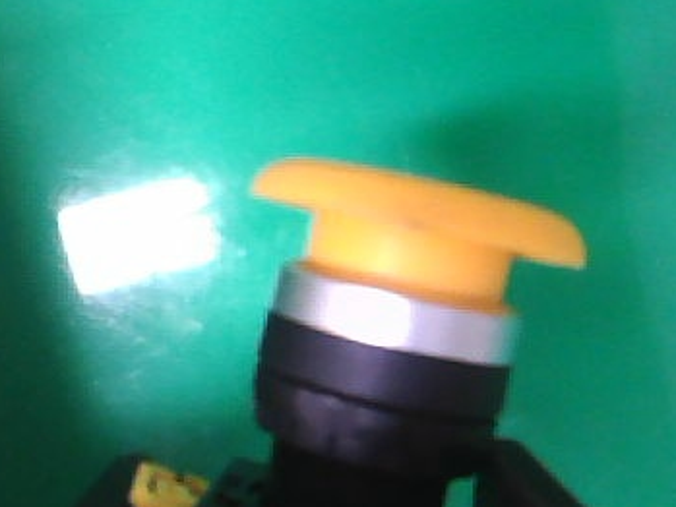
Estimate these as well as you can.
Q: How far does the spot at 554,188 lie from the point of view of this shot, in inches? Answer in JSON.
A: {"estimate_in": 6.6}
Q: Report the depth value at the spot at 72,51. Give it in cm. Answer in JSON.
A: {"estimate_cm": 16.2}
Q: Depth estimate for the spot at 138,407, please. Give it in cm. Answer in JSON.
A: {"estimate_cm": 16.6}
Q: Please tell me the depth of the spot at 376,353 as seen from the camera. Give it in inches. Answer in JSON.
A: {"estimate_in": 3.6}
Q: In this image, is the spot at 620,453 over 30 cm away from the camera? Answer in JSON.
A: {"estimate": false}
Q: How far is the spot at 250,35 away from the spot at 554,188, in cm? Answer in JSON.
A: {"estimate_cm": 5.9}
